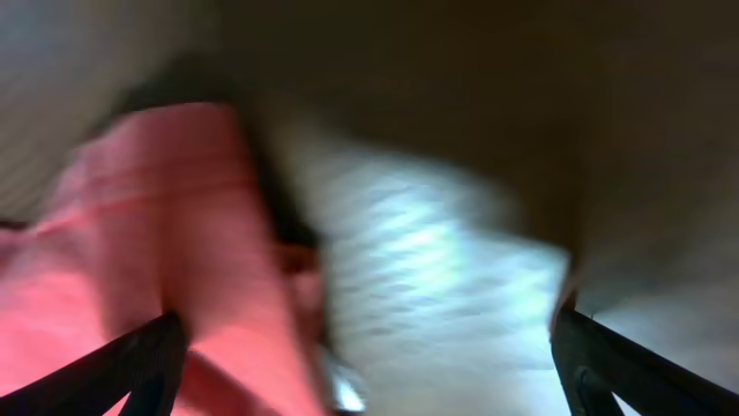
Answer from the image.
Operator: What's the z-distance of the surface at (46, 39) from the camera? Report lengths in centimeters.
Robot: 9.4
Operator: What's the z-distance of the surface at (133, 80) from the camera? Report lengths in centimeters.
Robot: 9.3
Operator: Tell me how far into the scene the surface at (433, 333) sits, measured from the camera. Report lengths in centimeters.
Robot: 10.7
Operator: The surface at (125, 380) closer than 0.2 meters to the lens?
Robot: Yes.
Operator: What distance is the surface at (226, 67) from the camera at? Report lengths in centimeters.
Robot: 8.6
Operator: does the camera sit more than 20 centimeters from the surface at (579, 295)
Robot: No.
